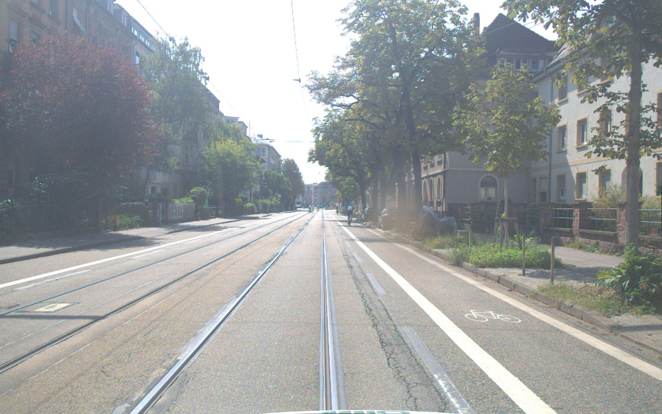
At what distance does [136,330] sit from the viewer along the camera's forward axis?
669cm

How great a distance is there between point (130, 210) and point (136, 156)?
882 cm

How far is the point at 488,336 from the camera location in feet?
22.5

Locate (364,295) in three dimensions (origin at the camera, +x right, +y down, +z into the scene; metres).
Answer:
(0.50, 1.54, 9.75)

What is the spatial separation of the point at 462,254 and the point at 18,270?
1141cm

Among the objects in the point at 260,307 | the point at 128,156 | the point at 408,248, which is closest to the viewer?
the point at 260,307

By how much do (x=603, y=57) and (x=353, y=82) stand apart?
22.4 metres

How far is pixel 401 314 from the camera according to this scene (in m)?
8.09

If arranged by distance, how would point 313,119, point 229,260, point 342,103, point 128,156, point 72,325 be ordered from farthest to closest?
point 313,119
point 342,103
point 128,156
point 229,260
point 72,325

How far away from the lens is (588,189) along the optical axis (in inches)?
1249

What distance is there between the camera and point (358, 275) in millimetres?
12568

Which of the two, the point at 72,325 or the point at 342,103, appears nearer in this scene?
the point at 72,325

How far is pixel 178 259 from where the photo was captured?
51.3 feet

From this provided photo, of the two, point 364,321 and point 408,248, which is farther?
point 408,248

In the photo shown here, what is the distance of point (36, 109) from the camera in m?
23.7

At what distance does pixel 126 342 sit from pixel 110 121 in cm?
2009

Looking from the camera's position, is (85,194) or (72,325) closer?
(72,325)

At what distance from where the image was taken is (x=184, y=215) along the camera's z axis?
1757 inches

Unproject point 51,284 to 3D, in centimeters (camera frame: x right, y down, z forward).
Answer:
(-540, 146, 1056)

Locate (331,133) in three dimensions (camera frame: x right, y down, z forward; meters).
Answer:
(-0.40, -5.91, 49.38)

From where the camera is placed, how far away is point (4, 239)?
1899 cm

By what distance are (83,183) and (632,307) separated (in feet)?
72.5

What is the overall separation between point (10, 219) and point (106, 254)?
16.1 feet
